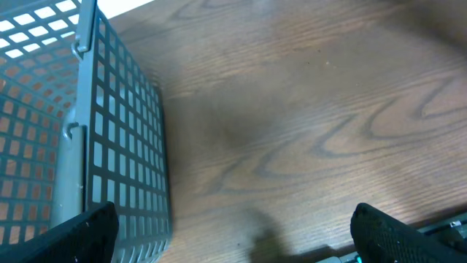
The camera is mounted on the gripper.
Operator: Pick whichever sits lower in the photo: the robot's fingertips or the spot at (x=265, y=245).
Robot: the spot at (x=265, y=245)
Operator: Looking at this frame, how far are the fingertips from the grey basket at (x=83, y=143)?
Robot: about 6.7 in
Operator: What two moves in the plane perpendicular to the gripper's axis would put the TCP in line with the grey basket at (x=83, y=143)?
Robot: left 5.1 in, down 1.0 in
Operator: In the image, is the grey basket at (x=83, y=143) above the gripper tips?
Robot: yes
